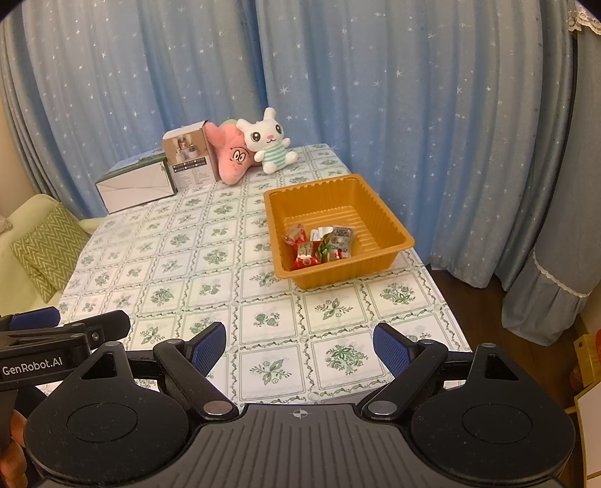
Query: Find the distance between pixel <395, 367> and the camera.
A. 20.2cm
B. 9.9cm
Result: B
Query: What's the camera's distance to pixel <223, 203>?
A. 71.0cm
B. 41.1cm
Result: A
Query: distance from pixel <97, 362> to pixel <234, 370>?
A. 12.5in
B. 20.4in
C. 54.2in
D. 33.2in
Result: A
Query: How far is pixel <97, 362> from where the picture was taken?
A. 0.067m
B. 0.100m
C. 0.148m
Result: A
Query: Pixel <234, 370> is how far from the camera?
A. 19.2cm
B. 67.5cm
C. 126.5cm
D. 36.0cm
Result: D
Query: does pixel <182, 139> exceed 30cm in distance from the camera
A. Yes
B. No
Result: A
